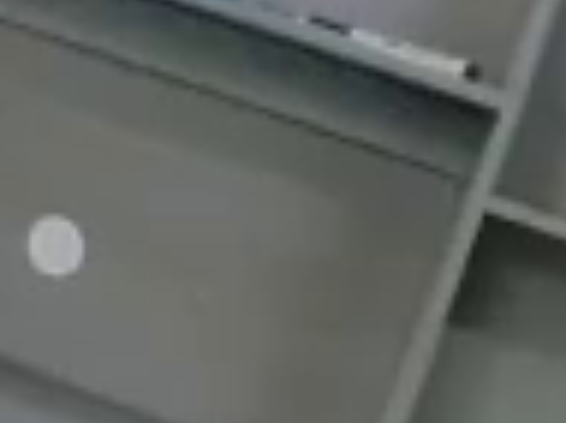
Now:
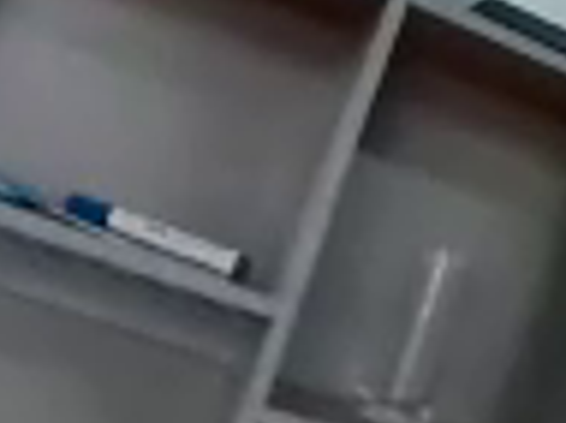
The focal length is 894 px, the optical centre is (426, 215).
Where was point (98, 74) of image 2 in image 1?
out of view
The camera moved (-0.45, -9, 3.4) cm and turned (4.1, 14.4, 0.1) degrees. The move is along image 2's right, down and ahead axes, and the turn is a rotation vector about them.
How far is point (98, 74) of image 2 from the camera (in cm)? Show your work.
Match in image 1: out of view, so can't triangulate
Estimated depth ≈ 62.2 cm
